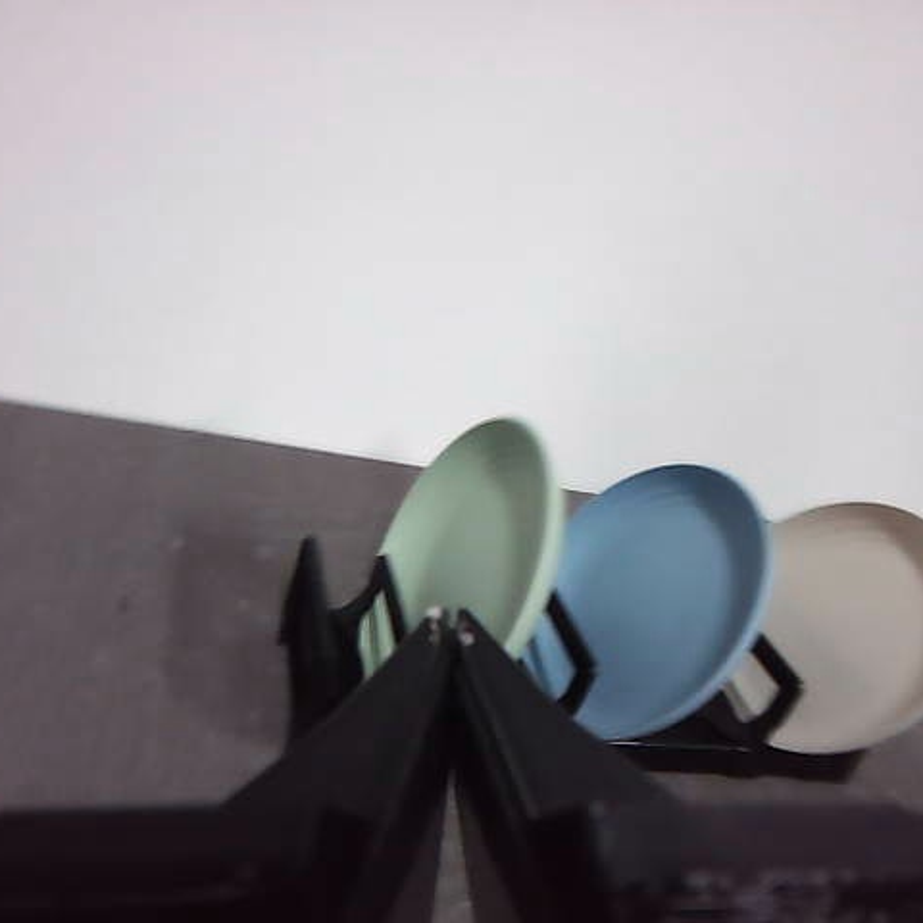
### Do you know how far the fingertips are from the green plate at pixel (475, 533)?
~16.0in

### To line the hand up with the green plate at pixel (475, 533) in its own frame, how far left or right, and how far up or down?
0.7in right and 6.2in down

